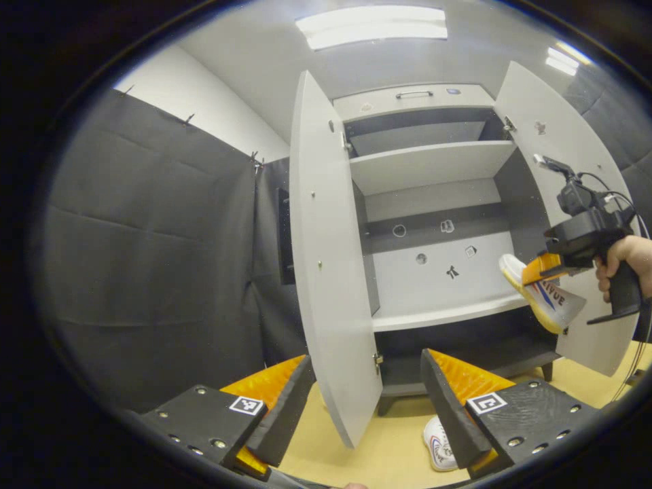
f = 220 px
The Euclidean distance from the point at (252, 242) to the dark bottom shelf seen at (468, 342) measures 108.0 centimeters.
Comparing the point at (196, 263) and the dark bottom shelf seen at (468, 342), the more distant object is the point at (196, 263).
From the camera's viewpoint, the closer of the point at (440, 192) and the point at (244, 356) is the point at (440, 192).
